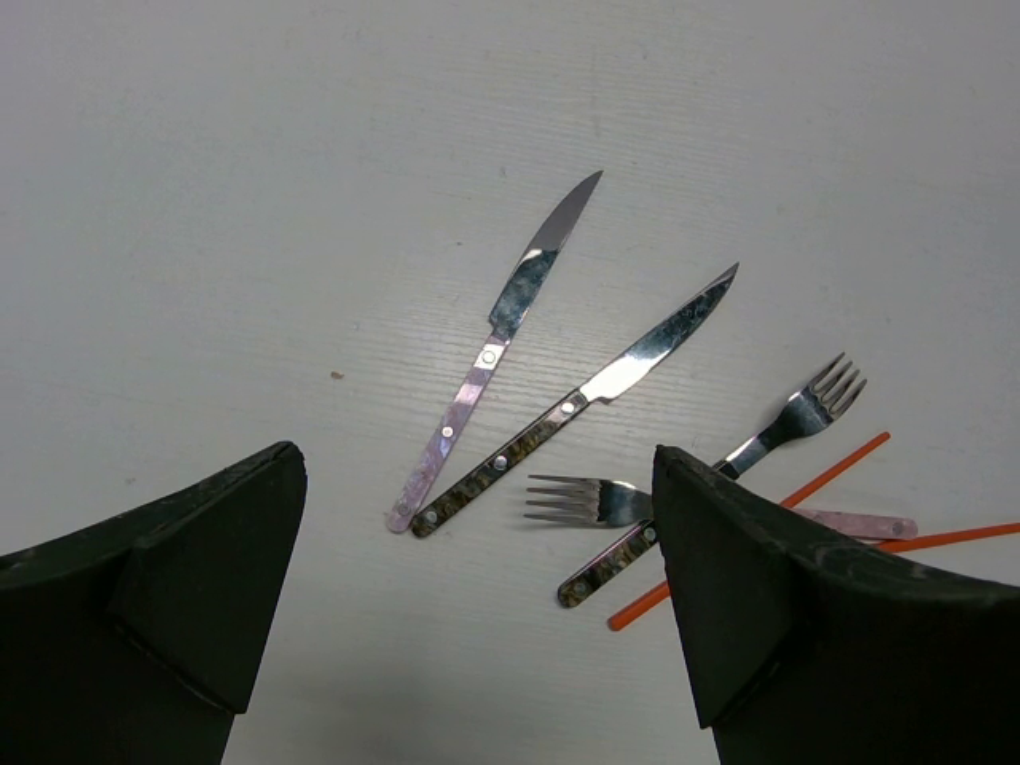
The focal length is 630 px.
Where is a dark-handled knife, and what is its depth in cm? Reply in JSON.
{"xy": [643, 357], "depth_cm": 34.6}
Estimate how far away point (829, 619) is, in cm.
6.8
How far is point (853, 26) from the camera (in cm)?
39.4
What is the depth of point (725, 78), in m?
0.383
